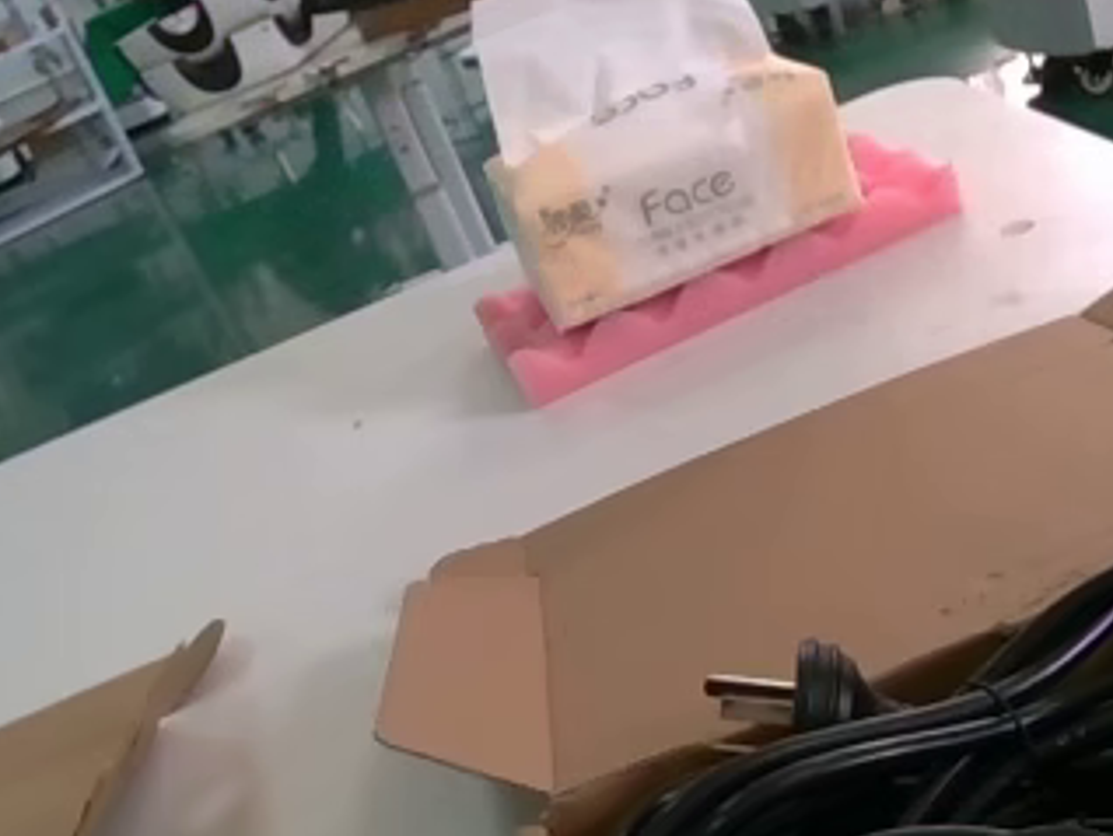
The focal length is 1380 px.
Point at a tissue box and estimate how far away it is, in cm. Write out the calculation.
Pixel: (663, 180)
Endpoints: (496, 175), (811, 70)
Size in the image = √((811 - 496)² + (175 - 70)²) = 332 px
Physical size ≈ 15.2 cm
Depth = focal length · physical size / size in the image = 1380 · 15.2 / 332 = 63.2 cm
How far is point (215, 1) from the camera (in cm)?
198.2
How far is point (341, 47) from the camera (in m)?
2.02
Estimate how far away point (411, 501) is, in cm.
64.3
